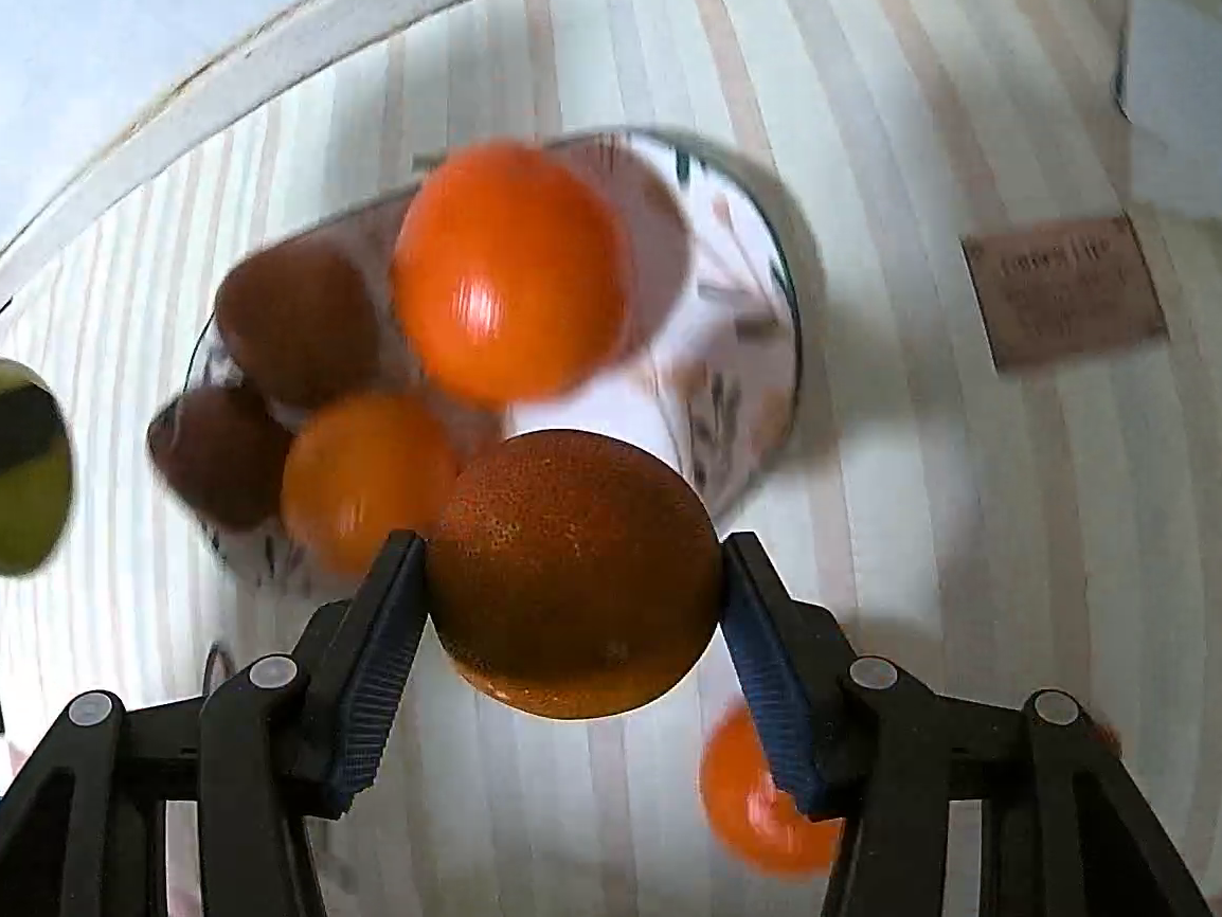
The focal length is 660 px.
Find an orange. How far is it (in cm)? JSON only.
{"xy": [507, 257], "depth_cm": 16.9}
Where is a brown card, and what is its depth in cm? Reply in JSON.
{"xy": [1060, 291], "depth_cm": 17.5}
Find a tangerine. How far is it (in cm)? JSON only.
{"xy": [754, 816], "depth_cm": 13.9}
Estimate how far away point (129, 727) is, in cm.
6.2
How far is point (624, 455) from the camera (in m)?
0.11
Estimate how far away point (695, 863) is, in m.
0.18
